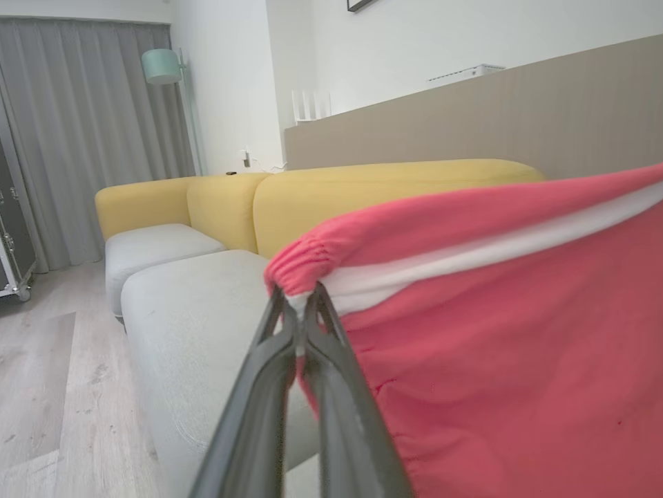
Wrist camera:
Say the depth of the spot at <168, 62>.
The z-distance from the camera to the spot at <168, 62> is 2.523 m.
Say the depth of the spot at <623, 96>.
The z-distance from the camera to the spot at <623, 96> is 0.719 m.
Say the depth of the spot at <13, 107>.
The z-distance from the camera to the spot at <13, 107> is 2.353 m.
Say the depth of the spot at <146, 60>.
The z-distance from the camera to the spot at <146, 60> is 2.509 m.
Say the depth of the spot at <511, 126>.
The z-distance from the camera to the spot at <511, 126> is 0.906 m.
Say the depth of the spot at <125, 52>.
The z-distance from the camera to the spot at <125, 52> is 2.781 m.
